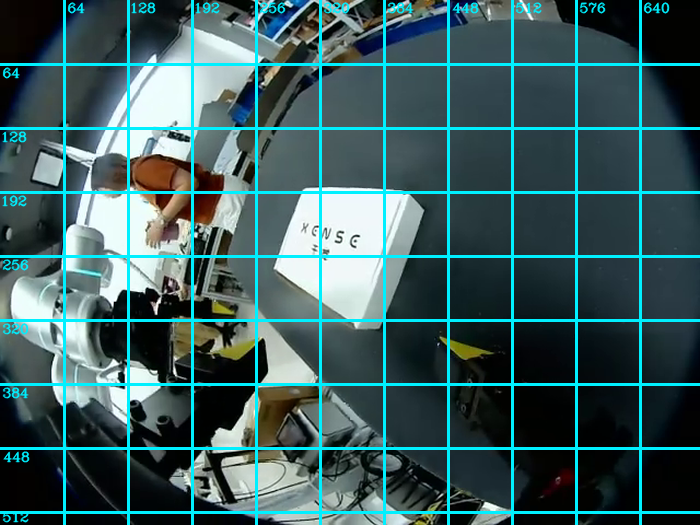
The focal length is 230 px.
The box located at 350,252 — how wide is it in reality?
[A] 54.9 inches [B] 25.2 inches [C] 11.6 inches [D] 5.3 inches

[D] 5.3 inches

